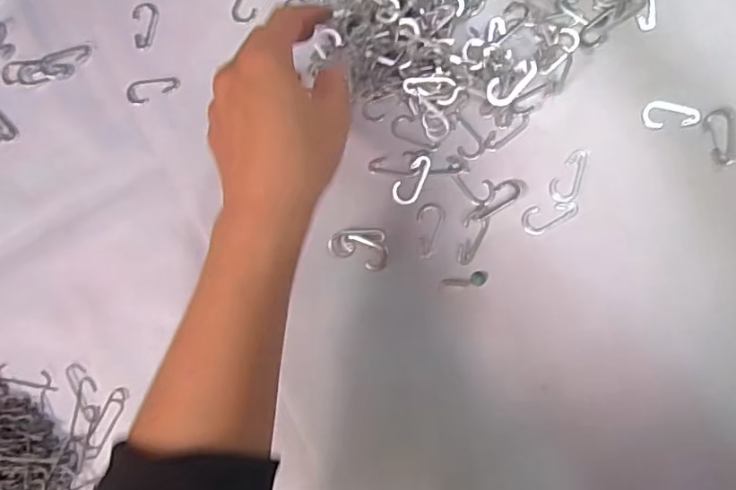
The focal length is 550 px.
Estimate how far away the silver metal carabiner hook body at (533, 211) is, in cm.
36.4
